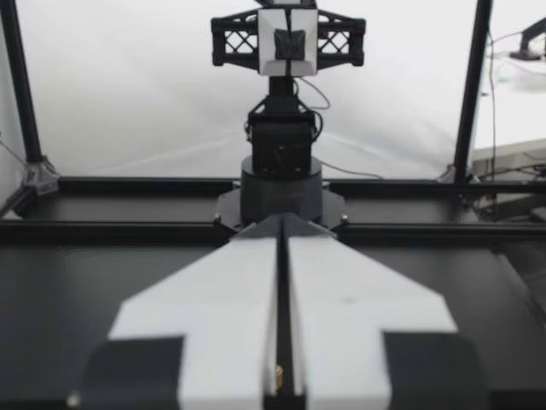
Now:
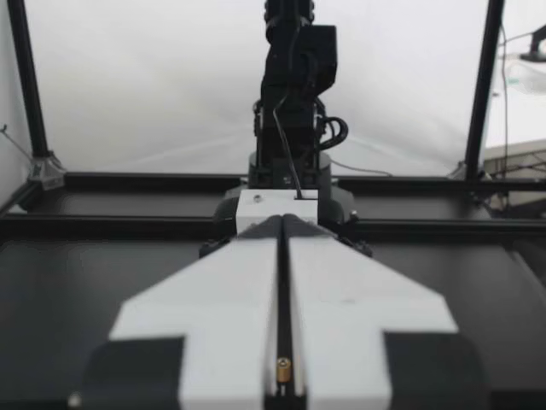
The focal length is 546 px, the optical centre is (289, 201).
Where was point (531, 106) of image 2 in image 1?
[520, 106]
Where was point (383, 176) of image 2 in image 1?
[374, 179]
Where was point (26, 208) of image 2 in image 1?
[20, 214]
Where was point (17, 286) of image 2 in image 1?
[14, 293]
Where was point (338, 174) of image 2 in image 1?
[329, 177]
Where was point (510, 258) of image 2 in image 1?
[497, 261]
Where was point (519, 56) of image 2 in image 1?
[509, 55]
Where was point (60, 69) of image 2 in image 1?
[53, 75]
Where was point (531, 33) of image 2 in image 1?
[521, 32]
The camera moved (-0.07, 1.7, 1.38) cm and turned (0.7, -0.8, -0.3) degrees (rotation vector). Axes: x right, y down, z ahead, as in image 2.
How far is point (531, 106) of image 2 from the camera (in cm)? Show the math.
Same point in image 1: (520, 106)
Lens distortion: small
With the camera's turn undone = (520, 106) rotated by (-0.7, 0.8, 0.3) degrees = (529, 114)
Shift in y = 114 - 106 = 8 px, too small to triangulate
Estimated depth: about 129.1 cm
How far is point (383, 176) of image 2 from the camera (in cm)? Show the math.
Same point in image 1: (374, 179)
Lens distortion: small
With the camera's turn undone = (374, 179) rotated by (-0.7, 0.8, 0.3) degrees = (382, 186)
Shift in y = 186 - 176 = 10 px
Pixels from centre = 186 - 201 = -15 px
Depth = (focal length * move down - pixels from centre * move ahead) / shift = (546 * 1.7 - (-15) * 1.38) / 10 = (928.2 - (-20.7)) / 10 = 948.9 / 10 = 94.9 cm
